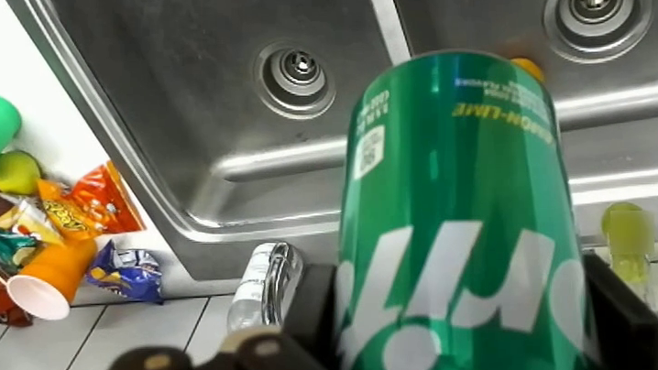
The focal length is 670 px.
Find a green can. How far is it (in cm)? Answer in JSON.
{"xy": [464, 320], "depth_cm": 11.8}
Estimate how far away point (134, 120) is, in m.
0.877
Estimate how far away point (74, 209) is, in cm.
95.9
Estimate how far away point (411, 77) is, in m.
0.163
